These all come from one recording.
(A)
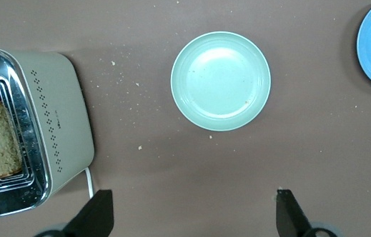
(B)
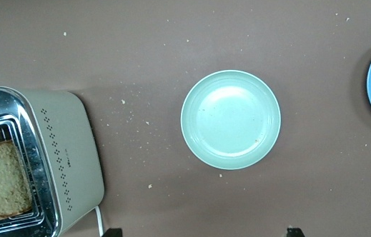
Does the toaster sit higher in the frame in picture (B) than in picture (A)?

no

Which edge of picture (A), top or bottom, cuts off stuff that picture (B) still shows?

top

